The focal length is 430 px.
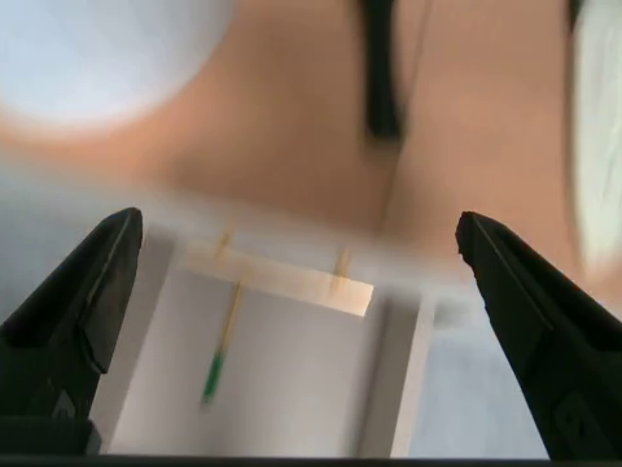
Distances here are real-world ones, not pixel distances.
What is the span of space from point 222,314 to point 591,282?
18.60 inches

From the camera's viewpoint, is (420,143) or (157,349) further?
(157,349)

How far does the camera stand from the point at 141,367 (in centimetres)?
55.6

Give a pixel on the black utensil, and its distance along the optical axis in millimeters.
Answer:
[380,71], 218 millimeters

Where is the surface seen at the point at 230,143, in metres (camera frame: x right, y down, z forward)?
(-0.039, -0.043, 0.201)

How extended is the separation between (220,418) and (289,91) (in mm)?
485

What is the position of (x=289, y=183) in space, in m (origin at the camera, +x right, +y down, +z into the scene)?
(-0.011, -0.023, 0.200)

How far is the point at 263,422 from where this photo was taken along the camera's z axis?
1.835 feet

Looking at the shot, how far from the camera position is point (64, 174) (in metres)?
0.193

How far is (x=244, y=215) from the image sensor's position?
0.642 feet

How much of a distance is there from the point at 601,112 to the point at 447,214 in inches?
3.83

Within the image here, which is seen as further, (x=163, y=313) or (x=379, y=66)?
(x=163, y=313)

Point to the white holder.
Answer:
[53,52]

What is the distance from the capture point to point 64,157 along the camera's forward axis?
19.5 cm

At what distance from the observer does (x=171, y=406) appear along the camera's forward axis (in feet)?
1.827

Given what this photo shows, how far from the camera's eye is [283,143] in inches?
8.03

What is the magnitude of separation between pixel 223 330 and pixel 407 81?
459 millimetres

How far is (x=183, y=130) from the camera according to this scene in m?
0.201

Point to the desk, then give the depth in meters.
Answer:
(287, 143), 0.204 meters

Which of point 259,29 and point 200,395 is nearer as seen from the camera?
point 259,29
